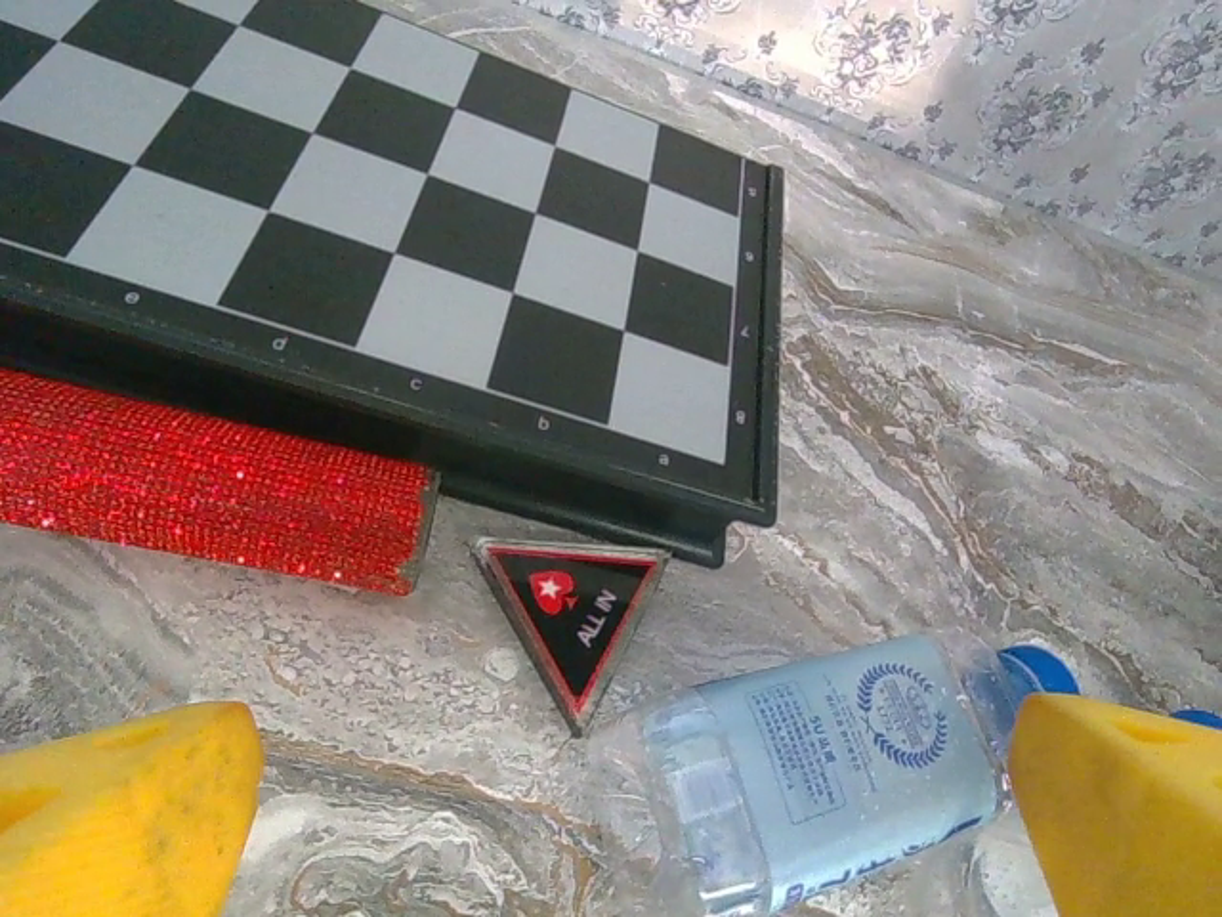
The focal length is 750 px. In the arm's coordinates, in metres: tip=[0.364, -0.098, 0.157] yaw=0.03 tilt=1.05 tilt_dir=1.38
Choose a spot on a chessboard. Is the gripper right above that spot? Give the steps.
Chessboard: at (382, 209)
Where the gripper would land: (450, 840)
Gap right in the picture ~ -0.052 m
Gap up in the picture ~ 0.182 m
Picture right, in the arm's axes = (cos(yaw), sin(yaw)) = (cos(0.03), sin(0.03)) = (1.000, 0.030)
Picture up, in the arm's axes = (-sin(yaw), cos(yaw)) = (-0.030, 1.000)
Move = gap right * picture right + gap up * picture up = -0.052 * (1.000, 0.030) + 0.182 * (-0.030, 1.000) = (-0.057, 0.180) m
Goal = tip + move = (0.364, -0.098) + (-0.057, 0.180) = (0.307, 0.082) m
Length of the move = sqrt((-0.057)**2 + 0.180**2) = 0.189 m
Lined up (within 0.02 m)? 0.189 >= 0.02, so no
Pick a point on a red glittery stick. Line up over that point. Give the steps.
Red glittery stick: at (193, 490)
Where the gripper would land: (450, 840)
Gap right in the picture ~ -0.080 m
Gap up in the picture ~ 0.073 m
Picture right, in the arm's axes = (cos(yaw), sin(yaw)) = (cos(0.03), sin(0.03)) = (1.000, 0.030)
Picture up, in the arm's axes = (-sin(yaw), cos(yaw)) = (-0.030, 1.000)
Move = gap right * picture right + gap up * picture up = -0.080 * (1.000, 0.030) + 0.073 * (-0.030, 1.000) = (-0.082, 0.071) m
Goal = tip + move = (0.364, -0.098) + (-0.082, 0.071) = (0.282, -0.027) m
Length of the move = sqrt((-0.082)**2 + 0.071**2) = 0.108 m
Lined up before moving (within 0.02 m)? 0.108 >= 0.02, so no
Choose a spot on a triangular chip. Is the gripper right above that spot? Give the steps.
Triangular chip: at (569, 602)
Where the gripper would land: (450, 840)
Gap right in the picture ~ 0.029 m
Gap up in the picture ~ 0.069 m
Picture right, in the arm's axes = (cos(yaw), sin(yaw)) = (cos(0.03), sin(0.03)) = (1.000, 0.030)
Picture up, in the arm's axes = (-sin(yaw), cos(yaw)) = (-0.030, 1.000)
Move = gap right * picture right + gap up * picture up = 0.029 * (1.000, 0.030) + 0.069 * (-0.030, 1.000) = (0.027, 0.070) m
Goal = tip + move = (0.364, -0.098) + (0.027, 0.070) = (0.391, -0.028) m
Length of the move = sqrt(0.027**2 + 0.070**2) = 0.075 m
Lined up (within 0.02 m)? 0.075 >= 0.02, so no
